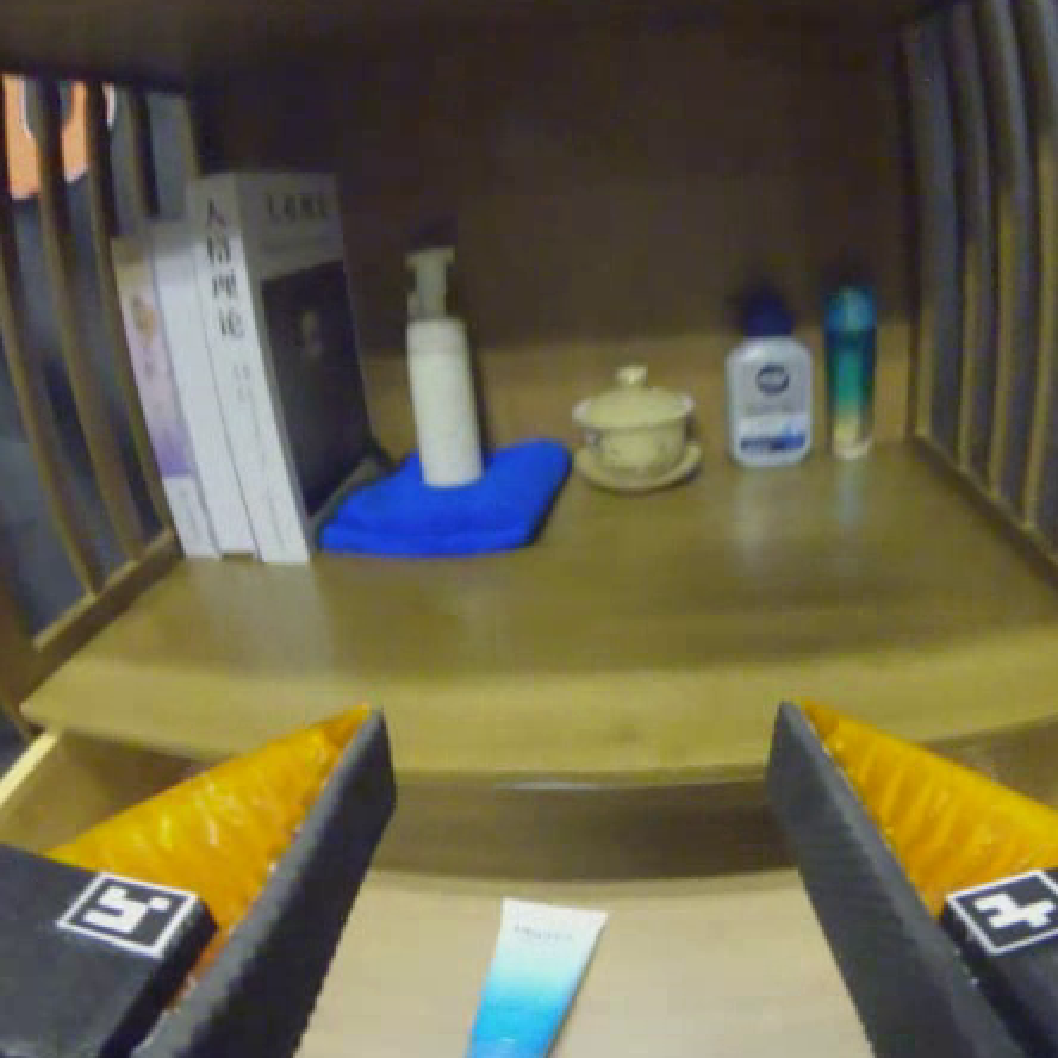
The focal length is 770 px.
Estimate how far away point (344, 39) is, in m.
0.428
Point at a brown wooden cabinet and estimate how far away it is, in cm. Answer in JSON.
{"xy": [573, 263], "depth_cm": 53.6}
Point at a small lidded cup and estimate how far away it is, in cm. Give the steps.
Position in the image: (635, 425)
Opposite edges: (575, 428), (696, 428)
Size in pixels = 696 − 575 = 121 px
Physical size ≈ 8.1 cm
Depth = focal length × physical size ÷ size in pixels = 770 × 8.1 ÷ 121 = 51.5 cm
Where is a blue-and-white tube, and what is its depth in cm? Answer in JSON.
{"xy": [532, 990], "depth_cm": 23.4}
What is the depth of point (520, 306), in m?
0.548
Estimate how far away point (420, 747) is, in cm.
27.4
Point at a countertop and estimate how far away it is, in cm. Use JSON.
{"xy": [596, 620], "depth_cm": 36.3}
